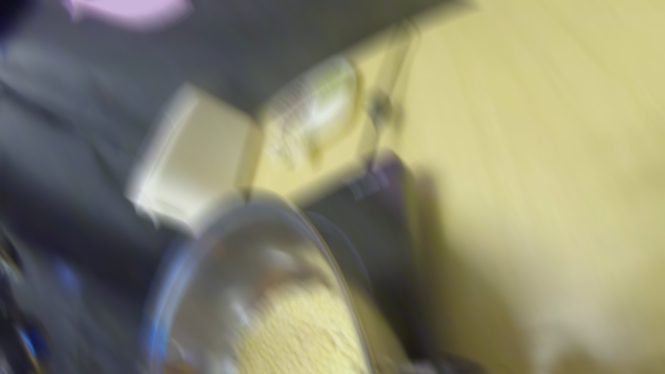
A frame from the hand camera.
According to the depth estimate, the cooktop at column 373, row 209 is 25.6 cm from the camera.
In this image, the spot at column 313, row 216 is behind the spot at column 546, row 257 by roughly 10.8 cm.
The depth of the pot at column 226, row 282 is 28.0 cm.
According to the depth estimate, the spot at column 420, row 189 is 30.0 cm from the camera.
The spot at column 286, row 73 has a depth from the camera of 56.2 cm.
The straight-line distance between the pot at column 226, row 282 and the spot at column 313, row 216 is 10.1 cm.
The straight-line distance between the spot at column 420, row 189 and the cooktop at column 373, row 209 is 6.7 cm.
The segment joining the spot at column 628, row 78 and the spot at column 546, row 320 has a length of 25.0 cm.
